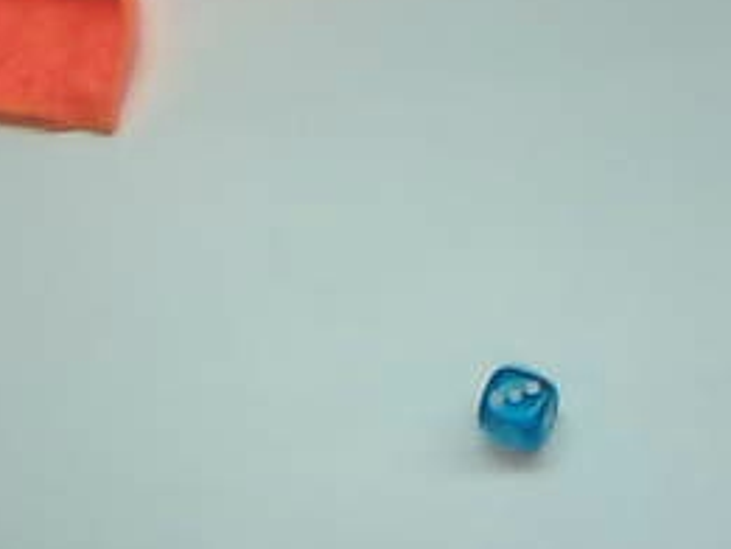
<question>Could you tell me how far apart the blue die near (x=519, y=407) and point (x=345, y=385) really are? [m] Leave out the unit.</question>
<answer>0.038</answer>
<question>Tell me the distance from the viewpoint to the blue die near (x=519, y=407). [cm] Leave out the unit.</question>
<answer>23.9</answer>
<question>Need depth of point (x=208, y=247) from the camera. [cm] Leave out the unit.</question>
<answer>28.3</answer>
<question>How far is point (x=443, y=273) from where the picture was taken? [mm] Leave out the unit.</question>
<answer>271</answer>
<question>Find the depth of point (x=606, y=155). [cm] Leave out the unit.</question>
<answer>28.0</answer>
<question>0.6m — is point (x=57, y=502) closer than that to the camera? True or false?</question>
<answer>True</answer>
